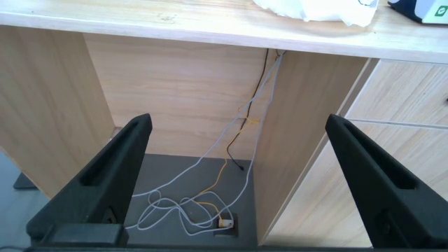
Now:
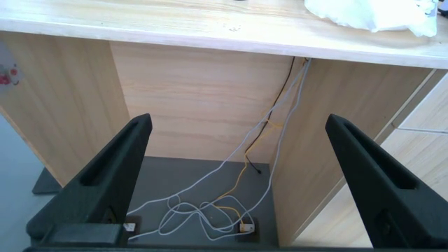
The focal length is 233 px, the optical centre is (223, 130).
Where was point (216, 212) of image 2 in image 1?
[196, 207]
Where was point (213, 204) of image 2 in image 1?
[194, 199]
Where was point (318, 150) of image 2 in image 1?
[287, 145]
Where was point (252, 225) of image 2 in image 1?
[231, 221]
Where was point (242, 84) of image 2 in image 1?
[218, 79]
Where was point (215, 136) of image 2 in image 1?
[196, 132]
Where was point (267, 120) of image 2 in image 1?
[246, 116]
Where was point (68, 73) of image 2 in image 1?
[34, 65]
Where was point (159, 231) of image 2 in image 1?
[137, 226]
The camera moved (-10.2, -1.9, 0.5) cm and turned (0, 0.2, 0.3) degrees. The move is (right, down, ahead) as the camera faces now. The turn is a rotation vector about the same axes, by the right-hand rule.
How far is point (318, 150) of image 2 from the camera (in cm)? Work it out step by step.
Match in image 1: (287, 145)
Lens distortion: small
With the camera's turn undone = (287, 145) rotated by (0, -0.2, -0.3) degrees = (286, 145)
Parallax in x = 286 - 318 = -32 px
Pixels from centre = 286 - 223 = 63 px
Depth = (focal length * move right - pixels from centre * move ahead) / parallax = (233 * (-10.2) - 63 * 0.5) / (-32) = (-2376.6 - 31.5) / (-32) = -2408.1 / (-32) = 75.3 cm
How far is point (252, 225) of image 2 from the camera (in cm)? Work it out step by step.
Match in image 1: (231, 221)
Lens distortion: small
With the camera's turn undone = (231, 221) rotated by (0, -0.2, -0.3) degrees = (231, 221)
Parallax in x = 231 - 252 = -21 px
Pixels from centre = 231 - 223 = 8 px
Depth = (focal length * move right - pixels from centre * move ahead) / parallax = (233 * (-10.2) - 8 * 0.5) / (-21) = (-2376.6 - 4) / (-21) = -2380.6 / (-21) = 113.4 cm
